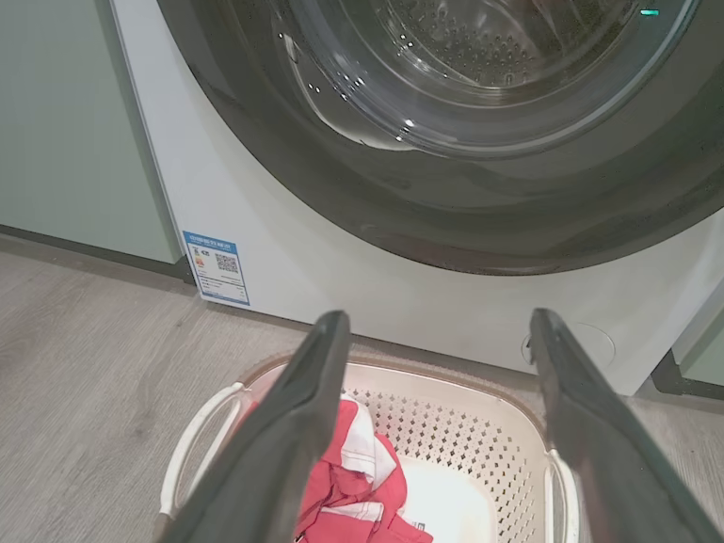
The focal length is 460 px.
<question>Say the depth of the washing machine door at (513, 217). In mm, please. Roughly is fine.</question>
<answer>394 millimetres</answer>
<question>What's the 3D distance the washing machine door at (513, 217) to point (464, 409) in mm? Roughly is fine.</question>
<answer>199 millimetres</answer>
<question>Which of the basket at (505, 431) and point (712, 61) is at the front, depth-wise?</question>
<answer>point (712, 61)</answer>
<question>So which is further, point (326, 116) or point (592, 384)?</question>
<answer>point (326, 116)</answer>
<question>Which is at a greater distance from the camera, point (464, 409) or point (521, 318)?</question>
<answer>point (521, 318)</answer>
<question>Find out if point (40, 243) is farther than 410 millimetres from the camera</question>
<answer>yep</answer>
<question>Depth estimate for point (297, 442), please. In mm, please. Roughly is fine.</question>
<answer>81 millimetres</answer>
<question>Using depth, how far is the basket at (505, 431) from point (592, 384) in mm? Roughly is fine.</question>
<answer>402 millimetres</answer>
